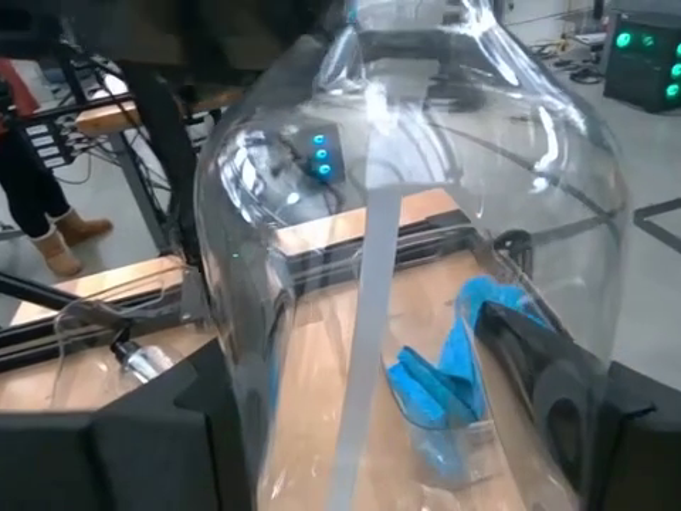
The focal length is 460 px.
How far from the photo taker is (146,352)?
56.4cm

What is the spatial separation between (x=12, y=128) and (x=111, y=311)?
6.471 ft

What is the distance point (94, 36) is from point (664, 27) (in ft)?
12.80

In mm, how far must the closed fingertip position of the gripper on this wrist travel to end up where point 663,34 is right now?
3926

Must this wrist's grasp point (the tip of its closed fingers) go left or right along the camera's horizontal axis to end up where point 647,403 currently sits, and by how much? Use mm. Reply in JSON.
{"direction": "right", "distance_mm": 33}

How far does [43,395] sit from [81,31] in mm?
594

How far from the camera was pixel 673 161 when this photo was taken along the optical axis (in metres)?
2.69

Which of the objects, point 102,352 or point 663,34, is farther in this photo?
point 663,34

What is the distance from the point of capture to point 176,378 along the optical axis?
0.220 feet

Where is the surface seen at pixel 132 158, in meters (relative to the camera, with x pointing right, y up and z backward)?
(-0.973, 0.455, -2.105)

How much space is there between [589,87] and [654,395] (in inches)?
176.29

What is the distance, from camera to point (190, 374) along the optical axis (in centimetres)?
6.9

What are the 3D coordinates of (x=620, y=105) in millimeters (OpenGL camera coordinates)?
(2142, 1145, -3484)

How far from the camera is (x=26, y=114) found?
2.03 m

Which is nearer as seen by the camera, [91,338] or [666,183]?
[91,338]

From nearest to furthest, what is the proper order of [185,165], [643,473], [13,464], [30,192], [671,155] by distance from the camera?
1. [13,464]
2. [643,473]
3. [185,165]
4. [30,192]
5. [671,155]

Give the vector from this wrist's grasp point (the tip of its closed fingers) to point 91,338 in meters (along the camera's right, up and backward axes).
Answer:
(-0.348, -0.095, -0.503)

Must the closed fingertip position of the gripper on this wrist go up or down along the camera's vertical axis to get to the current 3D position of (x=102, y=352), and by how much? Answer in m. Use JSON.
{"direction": "down", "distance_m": 0.116}

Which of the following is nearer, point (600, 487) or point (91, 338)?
point (600, 487)

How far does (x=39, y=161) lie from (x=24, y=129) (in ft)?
0.56

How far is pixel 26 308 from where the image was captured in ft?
2.47

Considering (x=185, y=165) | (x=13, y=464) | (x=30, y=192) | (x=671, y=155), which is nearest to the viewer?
(x=13, y=464)

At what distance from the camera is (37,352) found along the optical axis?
2.122ft

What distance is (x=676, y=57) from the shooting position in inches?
120.53

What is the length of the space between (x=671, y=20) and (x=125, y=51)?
399.6 cm

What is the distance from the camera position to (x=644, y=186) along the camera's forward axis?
2502 millimetres

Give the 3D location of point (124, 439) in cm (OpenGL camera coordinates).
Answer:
(-1.9, -1.6, -3.9)
